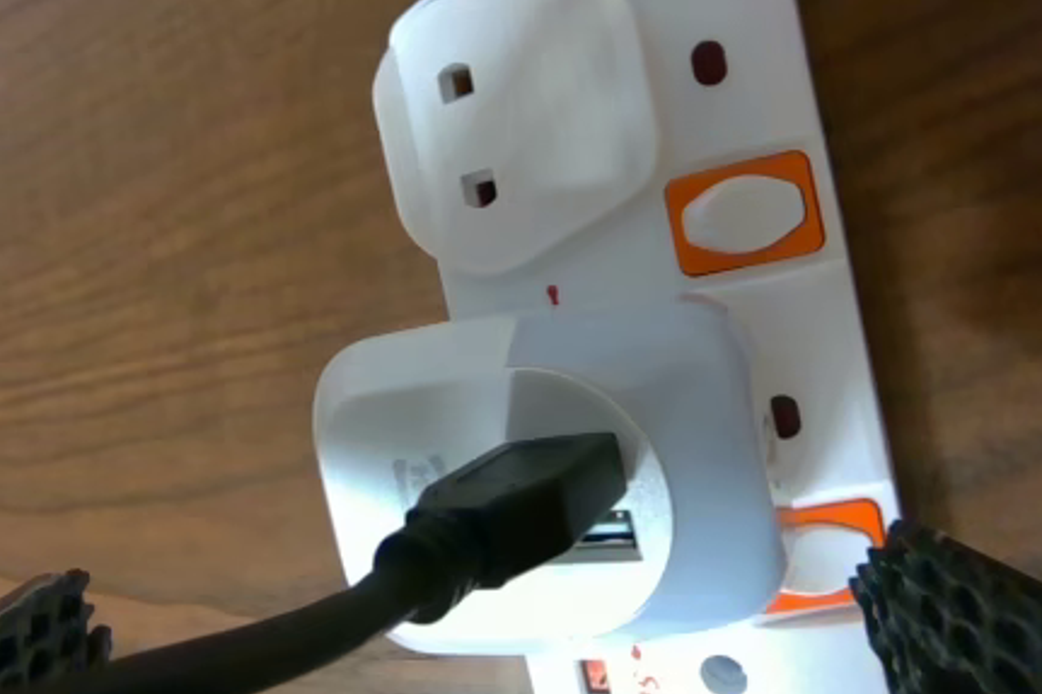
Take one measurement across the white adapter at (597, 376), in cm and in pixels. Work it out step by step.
Actual size ≈ 8.3 cm
Edges: (314, 432), (860, 325)
Size in the image = √((860 − 314)² + (432 − 325)²) = 556 px
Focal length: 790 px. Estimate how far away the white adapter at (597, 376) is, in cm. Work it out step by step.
Distance from the camera = focal length × actual size / size in the image = 790 × 8.3 / 556 = 11.8 cm
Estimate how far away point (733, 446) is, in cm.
9.3
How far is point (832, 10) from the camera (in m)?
0.129
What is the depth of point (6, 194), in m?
0.236
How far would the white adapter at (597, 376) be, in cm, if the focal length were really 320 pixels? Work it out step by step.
Distance from the camera = focal length × actual size / size in the image = 320 × 8.3 / 556 = 4.8 cm
